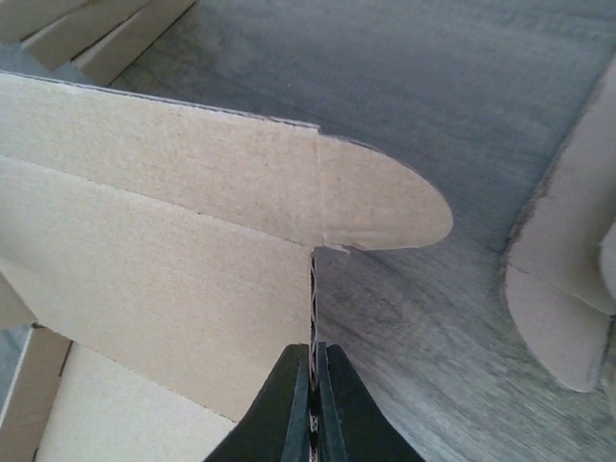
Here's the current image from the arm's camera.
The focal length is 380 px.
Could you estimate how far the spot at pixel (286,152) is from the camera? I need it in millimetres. Approximately 80 millimetres.
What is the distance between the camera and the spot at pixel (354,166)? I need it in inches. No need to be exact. Estimated at 3 inches.
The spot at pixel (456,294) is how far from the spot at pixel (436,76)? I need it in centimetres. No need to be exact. ~16 centimetres
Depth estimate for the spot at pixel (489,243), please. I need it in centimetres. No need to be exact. The camera is 23 centimetres from the spot at pixel (489,243).
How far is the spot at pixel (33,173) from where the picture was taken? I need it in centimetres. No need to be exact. It's roughly 13 centimetres from the lens.
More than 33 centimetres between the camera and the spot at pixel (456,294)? No.
